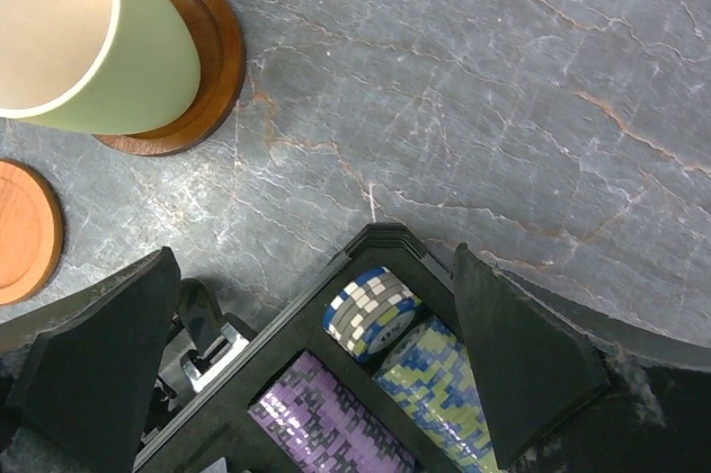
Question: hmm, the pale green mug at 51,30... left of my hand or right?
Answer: left

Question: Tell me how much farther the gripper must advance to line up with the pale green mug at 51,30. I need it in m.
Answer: approx. 0.124m

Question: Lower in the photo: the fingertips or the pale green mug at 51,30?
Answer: the fingertips

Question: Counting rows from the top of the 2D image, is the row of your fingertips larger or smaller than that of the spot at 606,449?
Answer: smaller

